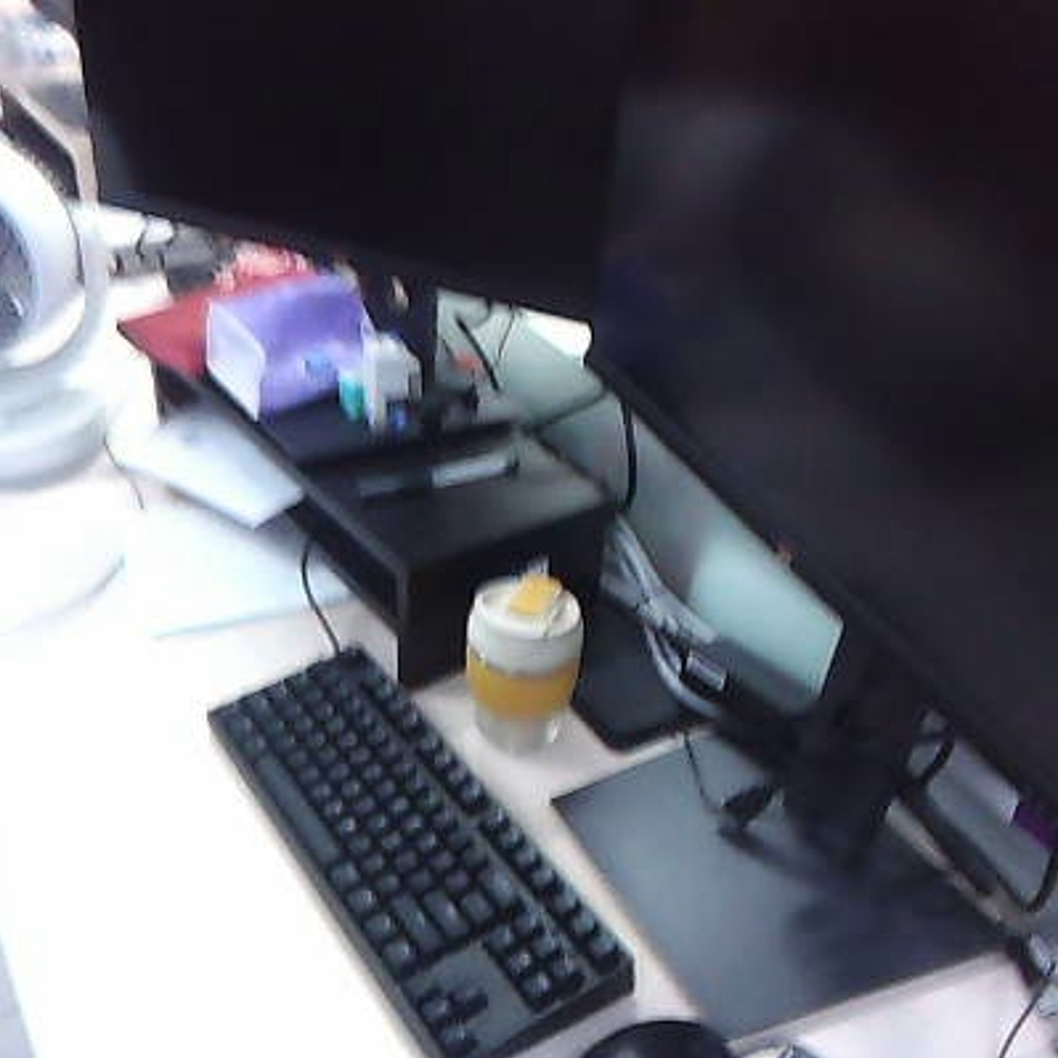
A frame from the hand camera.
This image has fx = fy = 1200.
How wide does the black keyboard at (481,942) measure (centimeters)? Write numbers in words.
thirteen centimetres
